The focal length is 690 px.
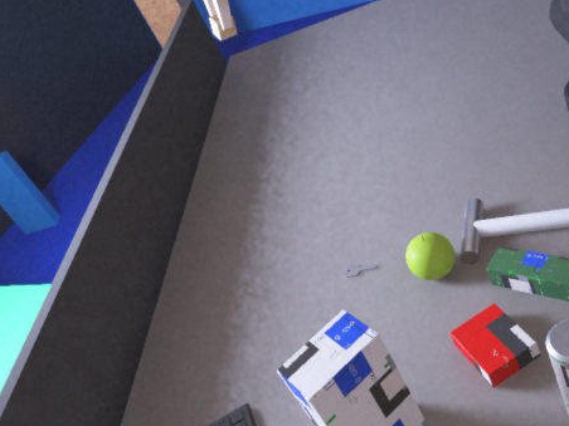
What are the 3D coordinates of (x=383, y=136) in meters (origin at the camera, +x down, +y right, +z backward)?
(-0.144, 0.186, -1.293)

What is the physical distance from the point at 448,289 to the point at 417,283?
0.051m

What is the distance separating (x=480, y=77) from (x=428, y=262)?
0.533 meters

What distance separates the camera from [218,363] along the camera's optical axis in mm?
1024

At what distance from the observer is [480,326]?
836mm

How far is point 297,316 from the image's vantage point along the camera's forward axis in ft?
3.371

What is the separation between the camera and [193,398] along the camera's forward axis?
3.258 ft

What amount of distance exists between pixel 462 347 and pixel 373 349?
0.578ft

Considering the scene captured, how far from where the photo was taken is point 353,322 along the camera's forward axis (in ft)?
2.382

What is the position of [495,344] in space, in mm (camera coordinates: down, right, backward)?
(156, 248, -806)

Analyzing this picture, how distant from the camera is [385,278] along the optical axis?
100.7cm

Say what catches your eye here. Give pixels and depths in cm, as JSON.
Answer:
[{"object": "box", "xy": [355, 396], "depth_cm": 70.9}]

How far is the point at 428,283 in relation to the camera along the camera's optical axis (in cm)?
96.2

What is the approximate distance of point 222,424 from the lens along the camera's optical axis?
2.990 ft

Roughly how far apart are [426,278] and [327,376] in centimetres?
30.5
